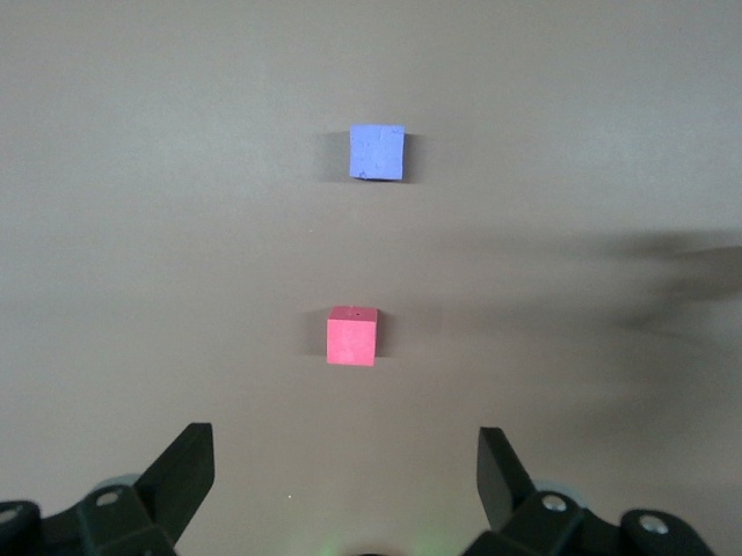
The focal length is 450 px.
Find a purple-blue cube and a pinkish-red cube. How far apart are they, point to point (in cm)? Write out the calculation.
Purple-blue cube: pixel (377, 145), depth ≈ 50.7 cm
Pinkish-red cube: pixel (351, 324), depth ≈ 55.3 cm
Difference across the image ≈ 20.9 cm
Depth difference = 55.3 − 50.7 = 4.6 cm
Straight-line distance = √(difference across the image² + depth difference²) = √(20.9² + 4.6²) = 21.4 cm
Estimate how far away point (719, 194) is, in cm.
56.3
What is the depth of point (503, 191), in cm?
57.1
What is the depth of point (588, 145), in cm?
55.5
